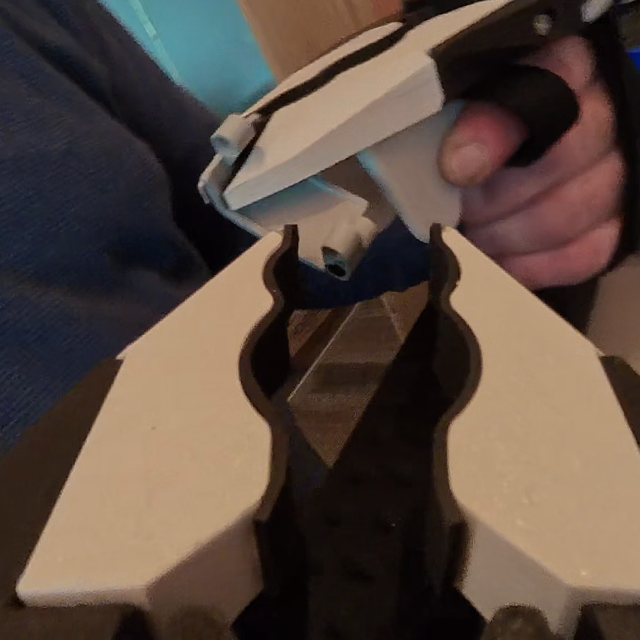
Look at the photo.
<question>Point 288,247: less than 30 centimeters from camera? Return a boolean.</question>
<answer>True</answer>
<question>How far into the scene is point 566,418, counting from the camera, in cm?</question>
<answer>8.1</answer>
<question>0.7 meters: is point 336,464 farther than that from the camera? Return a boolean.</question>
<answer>False</answer>
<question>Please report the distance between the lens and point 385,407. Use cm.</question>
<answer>30.3</answer>
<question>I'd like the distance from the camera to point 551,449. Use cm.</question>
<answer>7.7</answer>
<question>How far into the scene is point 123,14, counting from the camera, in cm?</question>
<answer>258.6</answer>
